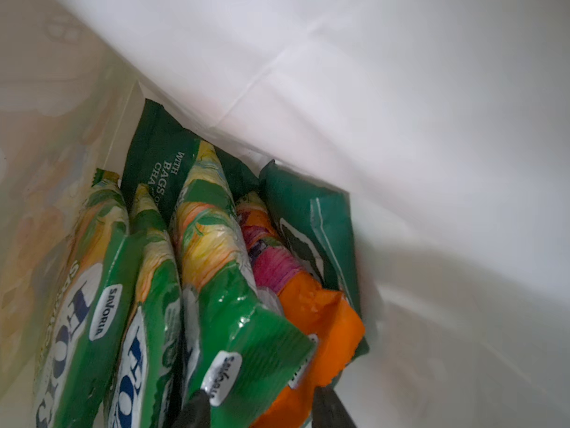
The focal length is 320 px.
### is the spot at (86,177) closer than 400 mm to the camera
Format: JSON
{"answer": true}

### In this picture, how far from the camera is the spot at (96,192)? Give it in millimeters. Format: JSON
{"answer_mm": 213}

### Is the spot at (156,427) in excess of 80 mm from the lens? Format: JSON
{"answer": true}

